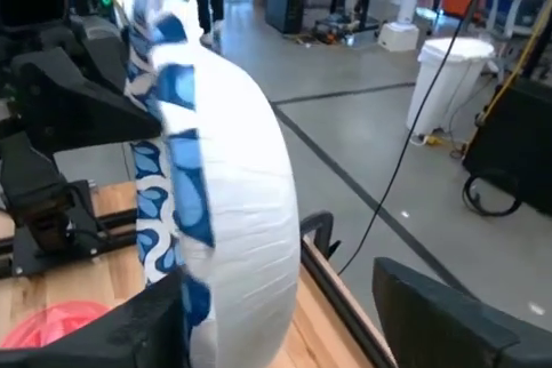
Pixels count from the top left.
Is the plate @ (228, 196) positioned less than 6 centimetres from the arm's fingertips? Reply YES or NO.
YES

